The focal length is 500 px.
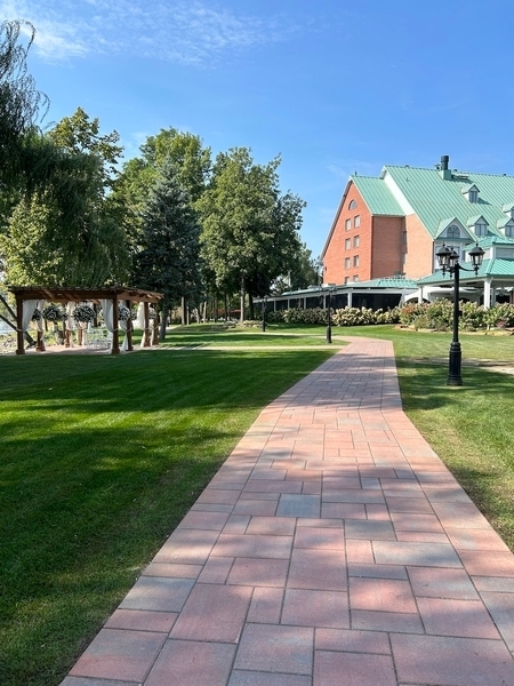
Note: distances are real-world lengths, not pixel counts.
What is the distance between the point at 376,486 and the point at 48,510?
2.53 metres

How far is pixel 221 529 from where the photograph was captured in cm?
327

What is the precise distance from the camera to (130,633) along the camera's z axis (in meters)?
2.18

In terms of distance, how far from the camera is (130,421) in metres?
6.37

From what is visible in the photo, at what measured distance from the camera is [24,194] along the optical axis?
10.7 metres

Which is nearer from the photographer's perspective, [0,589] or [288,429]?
[0,589]

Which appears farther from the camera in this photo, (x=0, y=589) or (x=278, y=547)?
(x=278, y=547)

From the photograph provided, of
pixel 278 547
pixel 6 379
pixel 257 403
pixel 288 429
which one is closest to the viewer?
pixel 278 547

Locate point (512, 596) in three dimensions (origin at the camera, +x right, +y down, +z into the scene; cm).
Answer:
(129, 127, 249)

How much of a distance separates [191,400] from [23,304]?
1412cm

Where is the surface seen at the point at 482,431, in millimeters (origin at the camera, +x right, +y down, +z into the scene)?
(2695, 1058, 5914)

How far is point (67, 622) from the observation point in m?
2.25

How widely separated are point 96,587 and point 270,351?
15.6 metres

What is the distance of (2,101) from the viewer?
9.00 meters

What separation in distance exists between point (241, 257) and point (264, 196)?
18.1 ft

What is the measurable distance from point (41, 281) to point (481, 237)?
35.3 m

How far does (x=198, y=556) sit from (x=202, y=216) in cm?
4282

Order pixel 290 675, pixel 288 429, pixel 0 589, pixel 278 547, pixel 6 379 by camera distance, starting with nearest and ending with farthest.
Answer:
pixel 290 675 < pixel 0 589 < pixel 278 547 < pixel 288 429 < pixel 6 379

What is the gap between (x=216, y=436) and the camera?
5734 millimetres

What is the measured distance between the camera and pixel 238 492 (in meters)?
3.96

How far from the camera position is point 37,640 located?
2.13 m

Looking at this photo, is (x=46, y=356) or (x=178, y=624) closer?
(x=178, y=624)

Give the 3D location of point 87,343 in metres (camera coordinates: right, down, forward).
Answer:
(-7.70, 0.03, 22.48)
